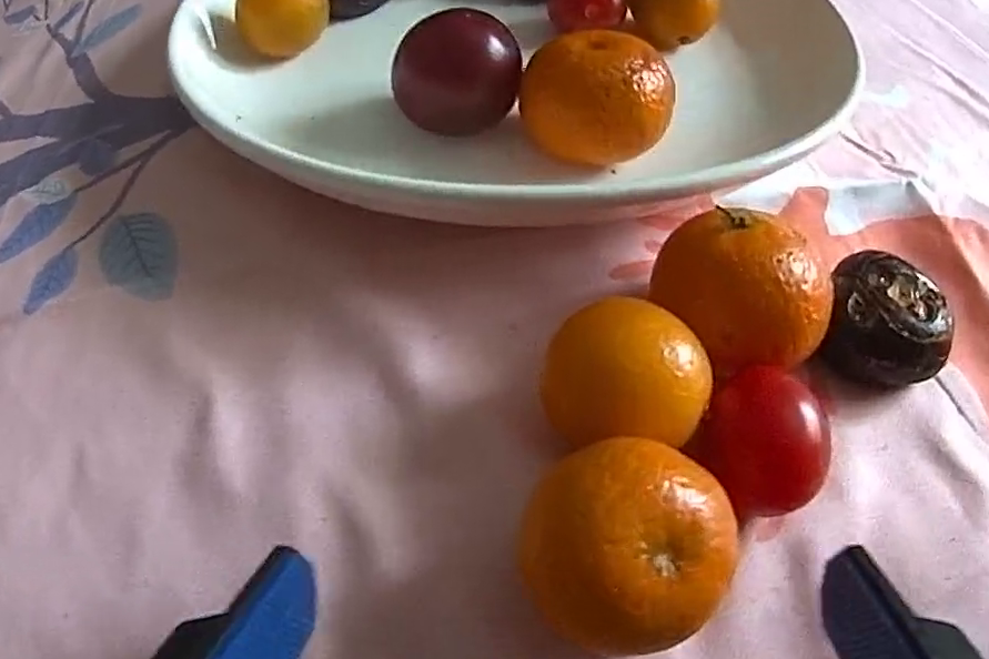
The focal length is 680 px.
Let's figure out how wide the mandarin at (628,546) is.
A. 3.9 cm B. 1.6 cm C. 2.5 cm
A. 3.9 cm
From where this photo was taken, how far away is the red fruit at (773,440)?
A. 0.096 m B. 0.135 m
B. 0.135 m
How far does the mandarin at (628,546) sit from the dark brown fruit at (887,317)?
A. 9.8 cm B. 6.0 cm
A. 9.8 cm
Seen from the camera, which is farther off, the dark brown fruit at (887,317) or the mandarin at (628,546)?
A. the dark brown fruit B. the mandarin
A. the dark brown fruit
